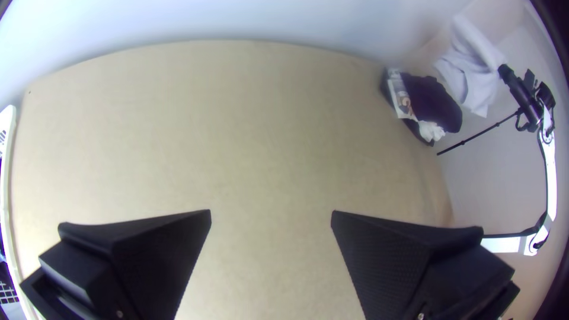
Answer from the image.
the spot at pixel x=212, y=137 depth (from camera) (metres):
0.301
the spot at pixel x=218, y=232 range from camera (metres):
0.259
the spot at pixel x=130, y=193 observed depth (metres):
0.229
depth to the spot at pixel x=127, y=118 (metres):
0.257
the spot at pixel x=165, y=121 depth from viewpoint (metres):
0.280
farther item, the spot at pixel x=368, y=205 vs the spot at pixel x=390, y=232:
spot at pixel x=368, y=205
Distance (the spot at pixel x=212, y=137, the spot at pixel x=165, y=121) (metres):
0.079
